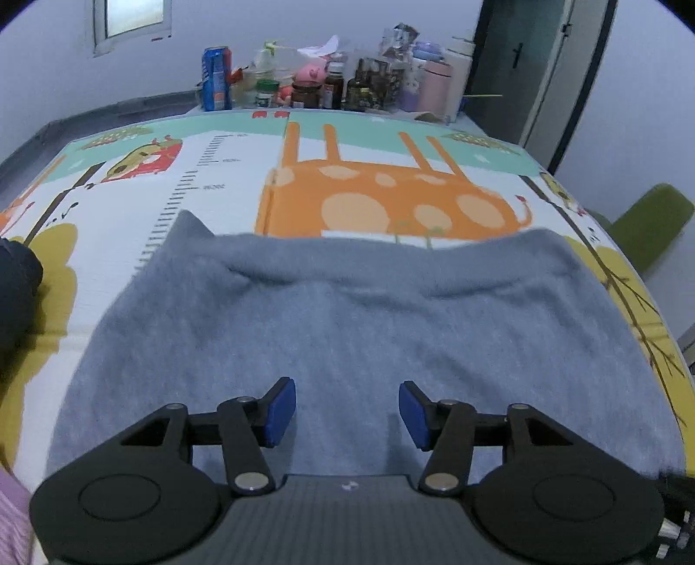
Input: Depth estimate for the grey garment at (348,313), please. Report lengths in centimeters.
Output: 22.7 cm
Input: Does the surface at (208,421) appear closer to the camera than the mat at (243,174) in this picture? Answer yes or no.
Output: yes
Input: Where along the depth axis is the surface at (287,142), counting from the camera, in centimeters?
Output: 48.7 cm
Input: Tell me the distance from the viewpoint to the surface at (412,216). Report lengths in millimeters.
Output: 367 mm
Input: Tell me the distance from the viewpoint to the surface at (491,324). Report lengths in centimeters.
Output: 24.6 cm
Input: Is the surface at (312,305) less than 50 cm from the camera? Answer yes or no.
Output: yes
